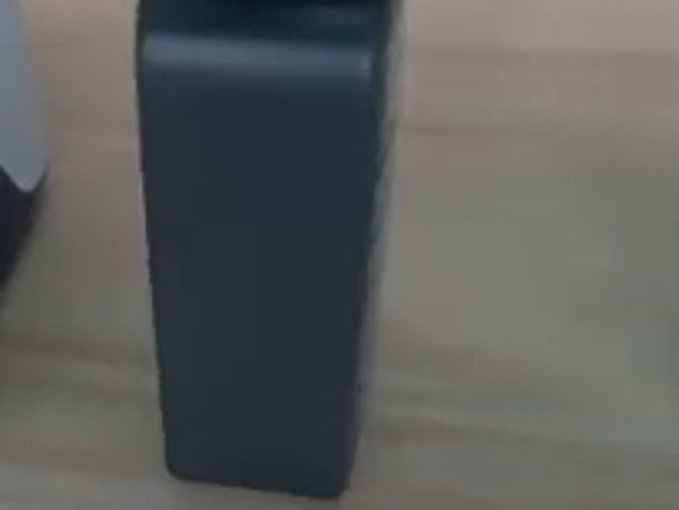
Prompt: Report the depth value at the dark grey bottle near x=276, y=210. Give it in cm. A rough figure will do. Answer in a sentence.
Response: It's roughly 16 cm from the lens.

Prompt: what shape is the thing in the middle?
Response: a tall box shape with rounded corners

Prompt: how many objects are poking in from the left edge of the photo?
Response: there's one poking in from the left.

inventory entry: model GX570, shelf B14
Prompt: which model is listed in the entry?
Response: the model listed is GX570.

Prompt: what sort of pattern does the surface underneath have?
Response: it has a pale, streaky wood grain.

